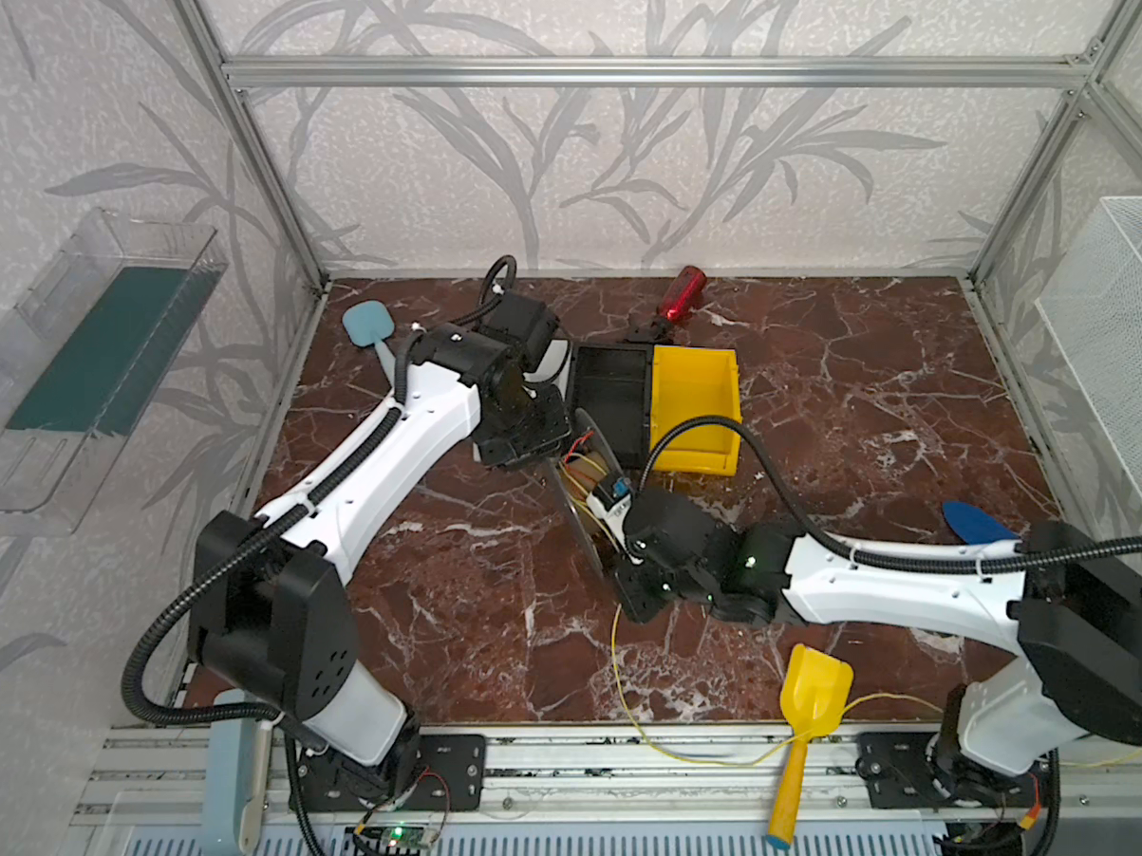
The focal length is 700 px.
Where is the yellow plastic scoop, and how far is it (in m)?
(815, 683), 0.804 m
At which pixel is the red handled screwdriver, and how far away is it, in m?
(687, 288), 1.168 m
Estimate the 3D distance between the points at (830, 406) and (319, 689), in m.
0.810
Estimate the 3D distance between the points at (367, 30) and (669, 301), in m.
0.596
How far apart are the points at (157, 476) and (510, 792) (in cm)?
56.5
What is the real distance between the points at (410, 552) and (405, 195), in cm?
57.3
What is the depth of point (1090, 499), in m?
1.009
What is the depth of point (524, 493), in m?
0.970
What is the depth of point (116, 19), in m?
0.796
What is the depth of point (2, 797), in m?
0.646
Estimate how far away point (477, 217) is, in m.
1.192
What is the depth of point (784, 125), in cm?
106.6
